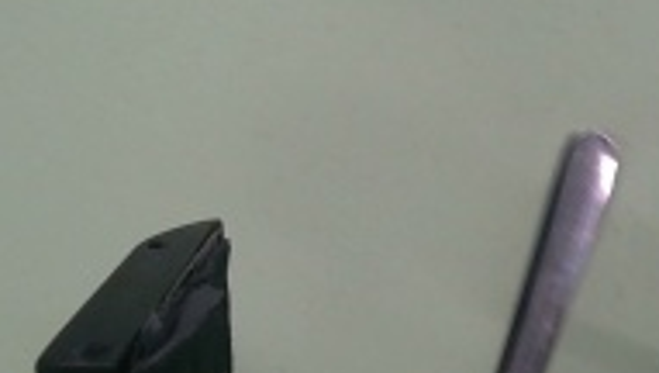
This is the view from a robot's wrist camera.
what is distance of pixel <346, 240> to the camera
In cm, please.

Pixel <346, 240> sits about 16.4 cm away.

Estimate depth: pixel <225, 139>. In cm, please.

18.4 cm from the camera.

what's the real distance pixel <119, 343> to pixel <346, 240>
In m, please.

About 0.095 m apart.

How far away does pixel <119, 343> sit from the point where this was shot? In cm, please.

Estimated at 7.2 cm.

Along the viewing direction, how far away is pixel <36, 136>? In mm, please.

About 207 mm.

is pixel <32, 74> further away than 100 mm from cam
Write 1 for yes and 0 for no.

1

